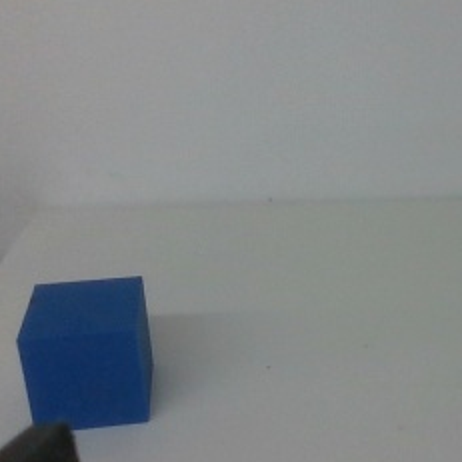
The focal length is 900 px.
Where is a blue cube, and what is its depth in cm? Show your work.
Pixel: (87, 351)
Opposite edges: (78, 283), (91, 426)
Size in the image = √((91 - 78)² + (426 - 283)²) = 144 px
Real size ≈ 6.7 cm
Distance from the camera = focal length × real size / size in the image = 900 × 6.7 / 144 = 41.9 cm
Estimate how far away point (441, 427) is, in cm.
41.6
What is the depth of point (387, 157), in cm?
64.2
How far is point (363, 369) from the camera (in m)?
0.461
